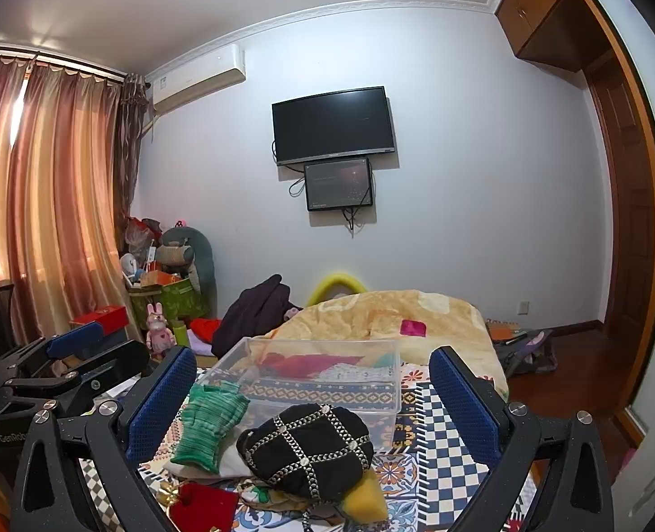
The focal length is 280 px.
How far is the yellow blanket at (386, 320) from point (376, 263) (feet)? 2.8
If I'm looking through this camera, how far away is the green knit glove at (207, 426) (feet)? 0.8
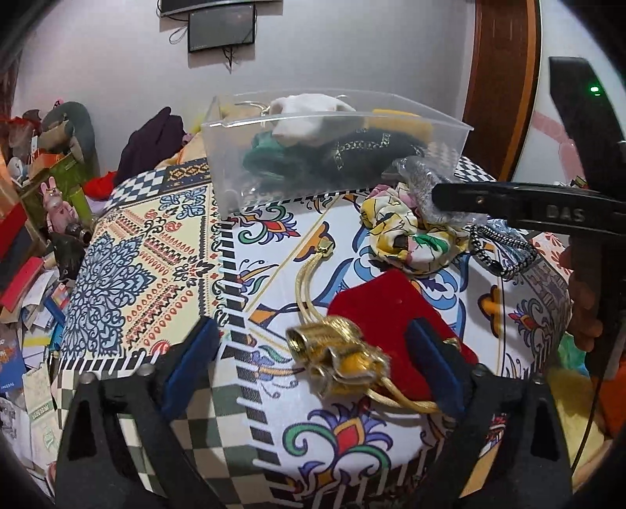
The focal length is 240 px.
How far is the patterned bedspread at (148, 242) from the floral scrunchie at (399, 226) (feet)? 0.6
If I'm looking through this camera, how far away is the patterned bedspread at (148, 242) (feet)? 0.5
